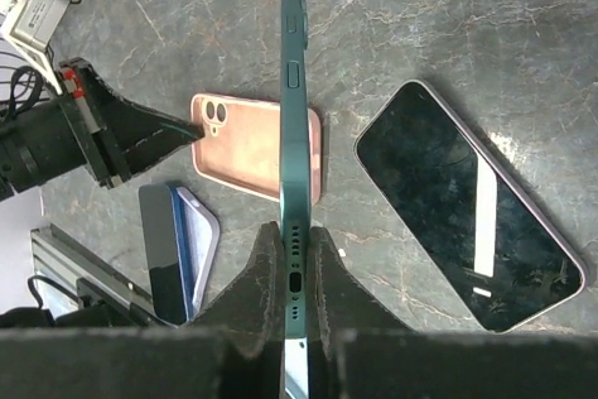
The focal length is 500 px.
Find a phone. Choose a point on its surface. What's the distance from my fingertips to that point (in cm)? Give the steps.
Where the fingertips would meet: pixel (300, 238), depth ≈ 14.9 cm
Phone: pixel (504, 256), depth ≈ 26.9 cm
Forward = object depth - fingertip depth = 26.9 - 14.9 = 12.0 cm
Right of the fingertips ≈ 11.0 cm
Down from the fingertips ≈ 2.7 cm
Straight-line distance = √(forward² + right² + down²) = √(12.0² + 11.0² + 2.7²) = 16.5 cm
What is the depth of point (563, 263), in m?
0.247
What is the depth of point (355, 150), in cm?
32.7
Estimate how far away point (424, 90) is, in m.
0.285
